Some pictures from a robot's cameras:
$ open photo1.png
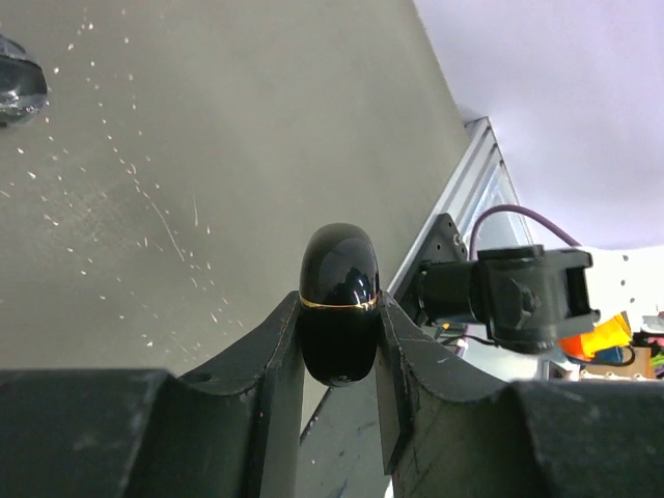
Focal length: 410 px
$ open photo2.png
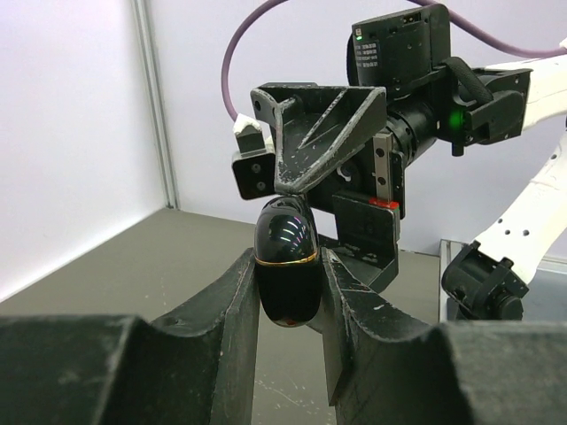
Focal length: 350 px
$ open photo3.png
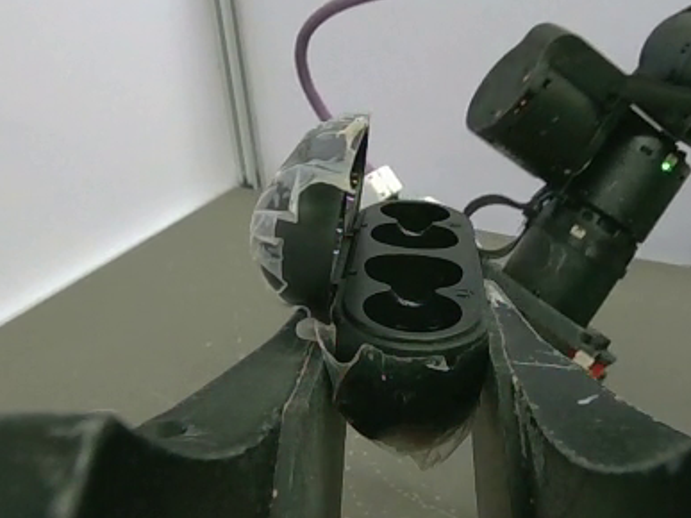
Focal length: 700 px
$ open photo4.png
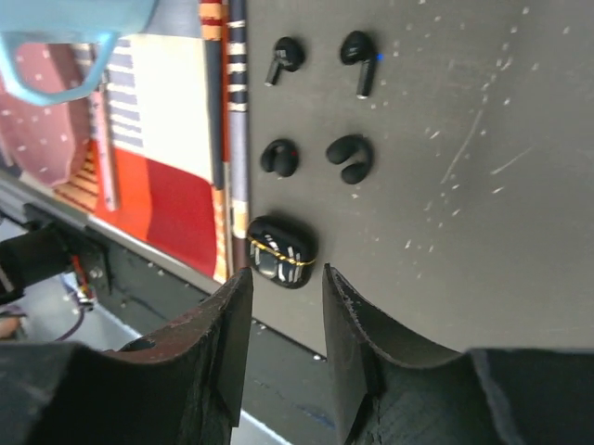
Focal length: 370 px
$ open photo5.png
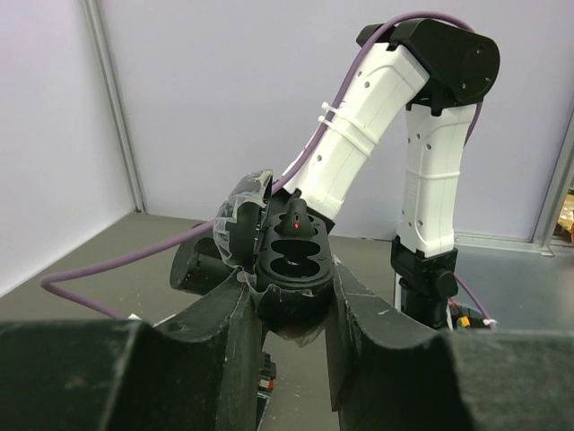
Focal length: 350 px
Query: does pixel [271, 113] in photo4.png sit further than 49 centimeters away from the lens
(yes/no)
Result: No.
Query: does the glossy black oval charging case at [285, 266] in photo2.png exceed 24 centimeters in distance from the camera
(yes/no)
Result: No.
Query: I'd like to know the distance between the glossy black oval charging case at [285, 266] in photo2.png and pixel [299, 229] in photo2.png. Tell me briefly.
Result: Looks like 1.3 centimeters.
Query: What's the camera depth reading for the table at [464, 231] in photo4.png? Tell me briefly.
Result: The camera is 18.7 centimeters from the table at [464, 231] in photo4.png.
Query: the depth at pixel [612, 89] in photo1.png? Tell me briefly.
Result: Depth: 49.4 centimeters.
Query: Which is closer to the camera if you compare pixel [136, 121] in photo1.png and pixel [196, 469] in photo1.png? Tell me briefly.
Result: That's pixel [196, 469] in photo1.png.
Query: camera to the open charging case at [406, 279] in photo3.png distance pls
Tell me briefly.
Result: Looks like 12.8 centimeters.
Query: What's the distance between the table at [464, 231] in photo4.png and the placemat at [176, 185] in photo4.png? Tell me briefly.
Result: ~22.3 centimeters
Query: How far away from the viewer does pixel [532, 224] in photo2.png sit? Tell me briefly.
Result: 40.6 centimeters or so.
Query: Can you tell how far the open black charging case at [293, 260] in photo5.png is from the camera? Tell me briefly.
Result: The depth is 11.9 centimeters.
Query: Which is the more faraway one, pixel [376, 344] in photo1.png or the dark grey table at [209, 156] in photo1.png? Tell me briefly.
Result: I think the dark grey table at [209, 156] in photo1.png.
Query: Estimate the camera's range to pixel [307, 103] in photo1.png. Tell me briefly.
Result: That's 33.0 centimeters.
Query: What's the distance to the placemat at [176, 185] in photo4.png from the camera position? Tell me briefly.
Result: I'd say 30.3 centimeters.
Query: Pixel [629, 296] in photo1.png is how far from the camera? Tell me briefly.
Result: 33.1 centimeters from the camera.
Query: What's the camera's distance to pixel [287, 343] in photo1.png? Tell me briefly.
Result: The camera is 9.6 centimeters from pixel [287, 343] in photo1.png.
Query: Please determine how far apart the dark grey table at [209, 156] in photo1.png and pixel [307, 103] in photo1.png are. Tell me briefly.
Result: I get 10.8 centimeters.
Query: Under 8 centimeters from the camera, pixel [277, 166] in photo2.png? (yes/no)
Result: No.
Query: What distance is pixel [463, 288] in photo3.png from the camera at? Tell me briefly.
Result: Roughly 12.0 centimeters from the viewpoint.
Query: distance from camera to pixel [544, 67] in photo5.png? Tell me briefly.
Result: Estimated at 62.8 centimeters.
